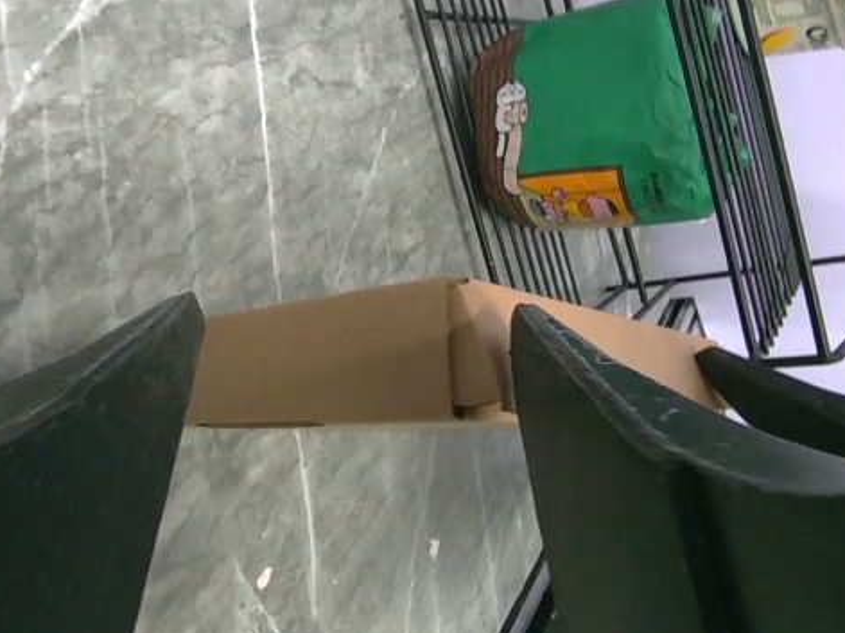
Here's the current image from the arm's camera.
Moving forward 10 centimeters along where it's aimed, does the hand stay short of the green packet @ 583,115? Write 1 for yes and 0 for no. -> 1
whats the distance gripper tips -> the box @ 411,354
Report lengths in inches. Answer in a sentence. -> The box @ 411,354 is located 0.7 inches from the end effector's fingertips.
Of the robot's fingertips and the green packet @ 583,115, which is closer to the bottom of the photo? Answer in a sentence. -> The robot's fingertips are nearer the bottom of the photo than the green packet @ 583,115.
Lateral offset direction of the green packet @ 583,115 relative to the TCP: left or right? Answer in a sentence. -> The green packet @ 583,115 lies to the gripper's right.
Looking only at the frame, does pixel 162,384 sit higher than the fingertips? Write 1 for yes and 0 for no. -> 0.
